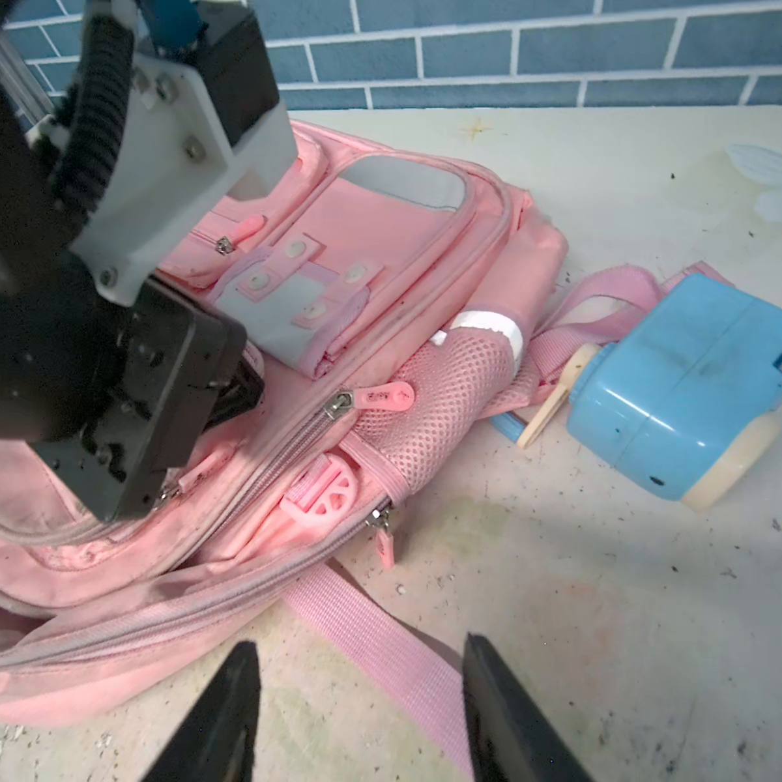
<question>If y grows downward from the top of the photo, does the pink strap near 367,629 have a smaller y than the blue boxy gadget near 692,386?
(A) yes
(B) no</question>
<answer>B</answer>
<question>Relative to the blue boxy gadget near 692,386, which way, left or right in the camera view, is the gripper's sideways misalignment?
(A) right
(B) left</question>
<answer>B</answer>
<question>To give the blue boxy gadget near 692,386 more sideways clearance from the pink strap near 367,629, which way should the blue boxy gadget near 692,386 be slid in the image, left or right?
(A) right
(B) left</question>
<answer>A</answer>
